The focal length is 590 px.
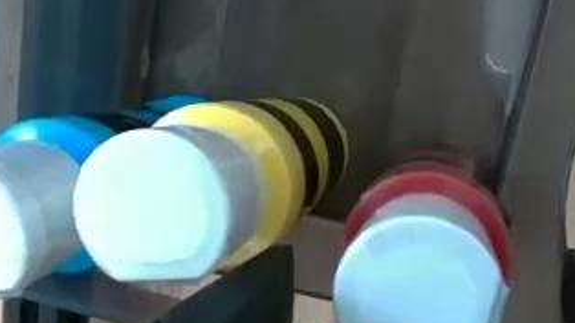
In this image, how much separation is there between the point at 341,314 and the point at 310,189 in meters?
0.05

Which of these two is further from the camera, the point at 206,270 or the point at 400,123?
the point at 400,123

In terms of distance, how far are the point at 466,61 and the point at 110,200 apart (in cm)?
12.0

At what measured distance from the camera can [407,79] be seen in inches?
7.38

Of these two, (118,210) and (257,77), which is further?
(257,77)

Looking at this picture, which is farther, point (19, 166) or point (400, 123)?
point (400, 123)

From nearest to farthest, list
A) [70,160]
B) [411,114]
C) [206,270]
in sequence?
1. [206,270]
2. [70,160]
3. [411,114]

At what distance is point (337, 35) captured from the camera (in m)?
0.19

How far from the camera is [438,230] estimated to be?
3.53 inches

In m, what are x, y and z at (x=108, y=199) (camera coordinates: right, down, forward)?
(-0.030, 0.007, 0.109)

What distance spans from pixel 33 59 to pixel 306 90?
86 mm

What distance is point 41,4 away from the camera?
204mm

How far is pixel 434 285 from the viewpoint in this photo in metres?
0.09

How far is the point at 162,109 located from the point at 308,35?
5.1cm

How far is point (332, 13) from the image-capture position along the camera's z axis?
191mm

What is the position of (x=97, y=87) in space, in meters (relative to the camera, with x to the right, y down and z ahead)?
(-0.062, -0.024, 0.210)

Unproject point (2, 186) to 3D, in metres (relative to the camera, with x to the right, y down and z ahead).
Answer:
(-0.050, 0.005, 0.115)

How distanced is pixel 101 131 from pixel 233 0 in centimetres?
8.0

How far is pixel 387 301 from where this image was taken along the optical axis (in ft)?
0.30

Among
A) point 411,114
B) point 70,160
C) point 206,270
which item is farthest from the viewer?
point 411,114

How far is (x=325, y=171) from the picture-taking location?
15.9 cm

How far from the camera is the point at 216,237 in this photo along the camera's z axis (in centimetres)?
10.6

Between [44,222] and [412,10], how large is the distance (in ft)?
0.40
